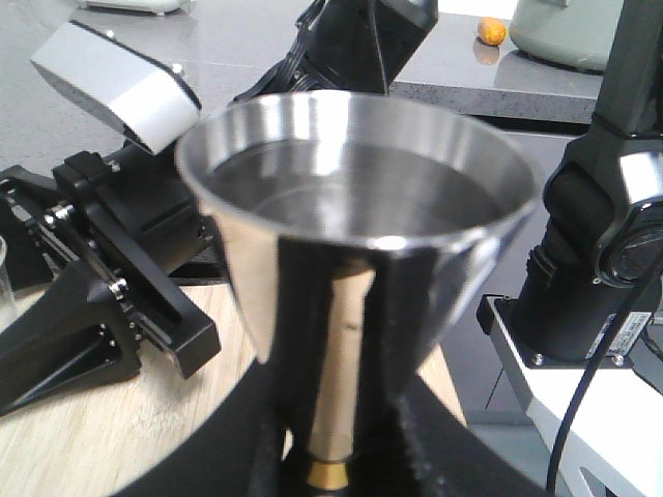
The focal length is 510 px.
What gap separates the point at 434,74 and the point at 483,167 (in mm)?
735

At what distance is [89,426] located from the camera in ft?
0.674

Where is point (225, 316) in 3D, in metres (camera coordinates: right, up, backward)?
(-0.055, -0.046, -0.265)

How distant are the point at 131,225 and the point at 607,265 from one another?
0.309 m

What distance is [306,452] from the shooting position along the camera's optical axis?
0.282 feet

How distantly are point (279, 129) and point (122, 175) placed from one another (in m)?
0.157

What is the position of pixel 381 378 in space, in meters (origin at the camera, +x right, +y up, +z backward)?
(0.007, -0.021, -0.071)

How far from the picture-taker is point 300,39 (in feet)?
0.942

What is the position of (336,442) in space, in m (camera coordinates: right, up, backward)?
(0.001, -0.034, -0.081)

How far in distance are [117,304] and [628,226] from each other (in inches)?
12.30

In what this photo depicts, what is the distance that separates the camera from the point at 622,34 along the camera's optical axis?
0.322 metres

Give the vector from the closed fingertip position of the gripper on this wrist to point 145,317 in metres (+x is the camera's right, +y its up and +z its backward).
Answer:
(-0.074, -0.003, -0.089)

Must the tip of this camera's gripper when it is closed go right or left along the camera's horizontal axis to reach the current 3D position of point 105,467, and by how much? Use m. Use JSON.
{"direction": "left", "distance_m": 0.084}

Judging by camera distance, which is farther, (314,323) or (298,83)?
(298,83)

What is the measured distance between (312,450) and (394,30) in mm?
234

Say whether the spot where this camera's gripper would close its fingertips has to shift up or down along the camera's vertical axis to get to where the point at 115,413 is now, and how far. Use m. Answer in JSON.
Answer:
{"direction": "down", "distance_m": 0.043}

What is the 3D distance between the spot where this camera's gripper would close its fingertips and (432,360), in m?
0.150

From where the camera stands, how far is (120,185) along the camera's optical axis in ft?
0.734

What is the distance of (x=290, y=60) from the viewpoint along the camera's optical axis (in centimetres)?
28.9

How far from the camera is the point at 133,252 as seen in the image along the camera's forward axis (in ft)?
0.690

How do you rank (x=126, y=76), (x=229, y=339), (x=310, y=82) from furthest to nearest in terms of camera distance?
(x=310, y=82) > (x=229, y=339) > (x=126, y=76)

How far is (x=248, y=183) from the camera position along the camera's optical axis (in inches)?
3.47

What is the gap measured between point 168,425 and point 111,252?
75 millimetres

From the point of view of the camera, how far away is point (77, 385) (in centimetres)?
21.2

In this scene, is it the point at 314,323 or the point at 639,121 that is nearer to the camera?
the point at 314,323

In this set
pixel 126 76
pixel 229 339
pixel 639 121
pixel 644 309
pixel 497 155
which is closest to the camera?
pixel 497 155

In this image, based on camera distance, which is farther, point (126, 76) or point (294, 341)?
point (126, 76)
